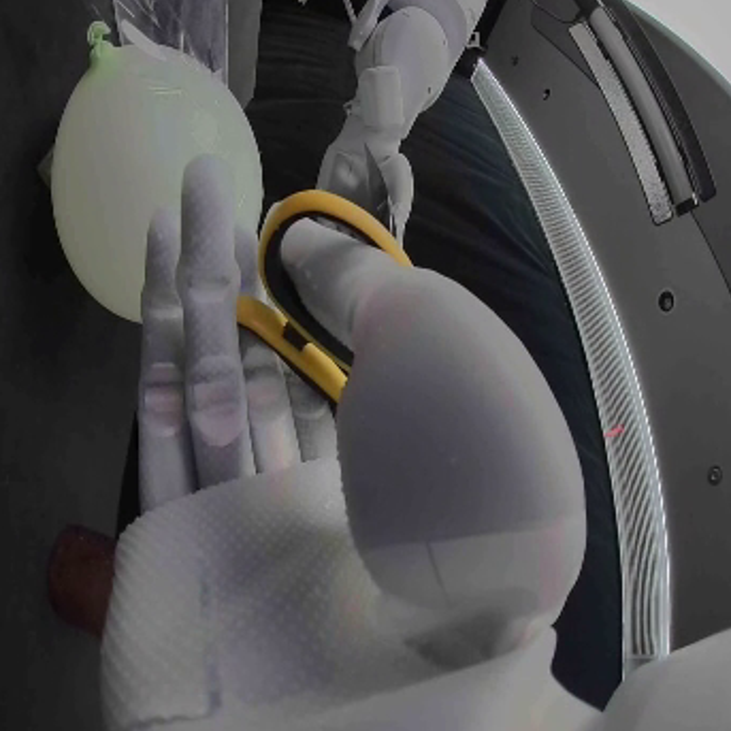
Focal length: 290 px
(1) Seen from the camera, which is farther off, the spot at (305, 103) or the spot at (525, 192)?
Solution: the spot at (525, 192)
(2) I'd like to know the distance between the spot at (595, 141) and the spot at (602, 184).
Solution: It comes to 223 mm.
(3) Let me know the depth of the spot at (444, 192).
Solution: The camera is 1298 mm from the spot at (444, 192).
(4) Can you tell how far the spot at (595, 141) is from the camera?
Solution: 1099 mm from the camera.
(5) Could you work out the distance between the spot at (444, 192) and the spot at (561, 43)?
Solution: My estimate is 1389 mm.
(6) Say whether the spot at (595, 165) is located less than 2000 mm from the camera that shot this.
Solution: Yes.
